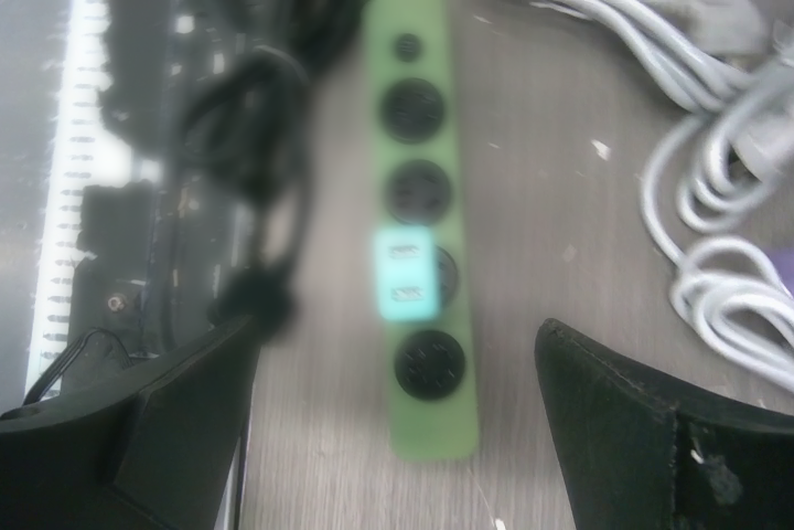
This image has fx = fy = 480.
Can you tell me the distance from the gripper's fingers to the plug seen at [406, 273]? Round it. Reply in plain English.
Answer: Roughly 0.05 meters.
